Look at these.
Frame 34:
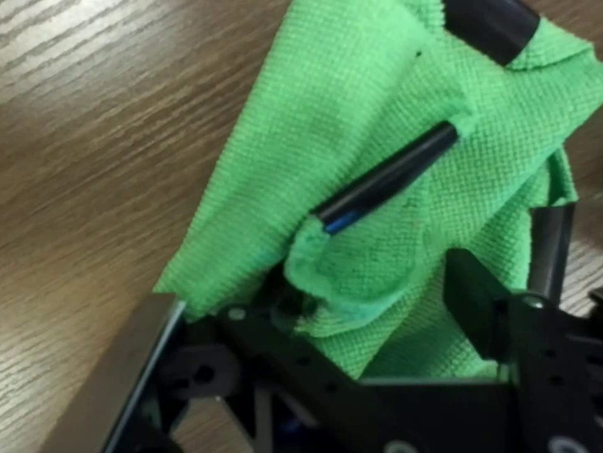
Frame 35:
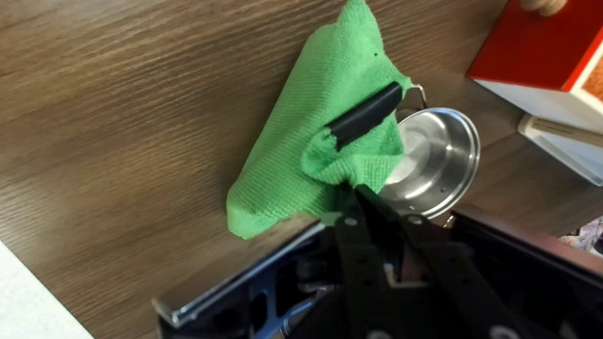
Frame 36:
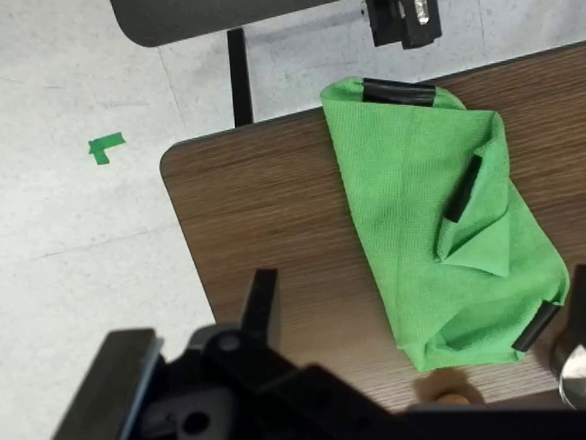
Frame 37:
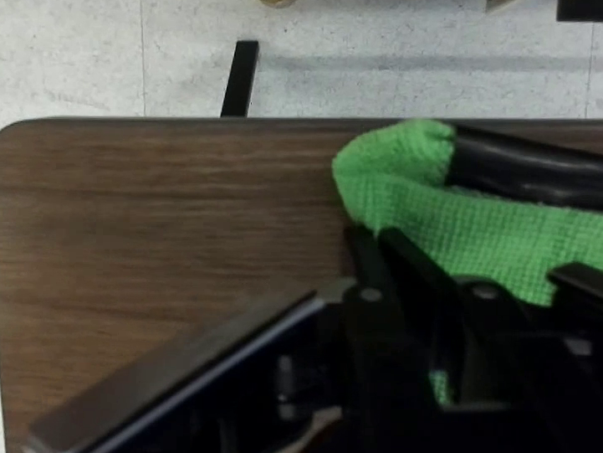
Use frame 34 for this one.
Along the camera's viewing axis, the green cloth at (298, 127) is 0.14 m out.
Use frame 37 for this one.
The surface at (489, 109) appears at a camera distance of 0.83 m.
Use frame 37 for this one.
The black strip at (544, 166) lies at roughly 0.15 m from the camera.
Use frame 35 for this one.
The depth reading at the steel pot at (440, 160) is 0.30 m.
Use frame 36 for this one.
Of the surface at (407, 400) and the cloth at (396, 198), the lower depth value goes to the cloth at (396, 198).
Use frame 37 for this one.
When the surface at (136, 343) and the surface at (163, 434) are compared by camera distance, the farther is the surface at (136, 343).
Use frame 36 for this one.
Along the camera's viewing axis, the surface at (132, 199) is 1.16 m out.
